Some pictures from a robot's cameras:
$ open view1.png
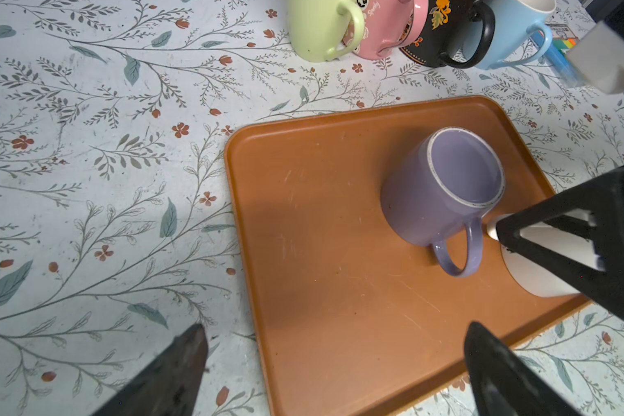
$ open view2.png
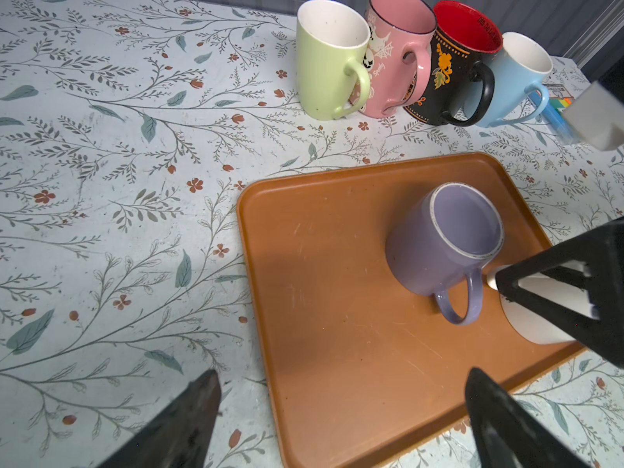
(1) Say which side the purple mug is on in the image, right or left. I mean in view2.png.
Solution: right
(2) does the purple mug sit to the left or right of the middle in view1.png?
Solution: right
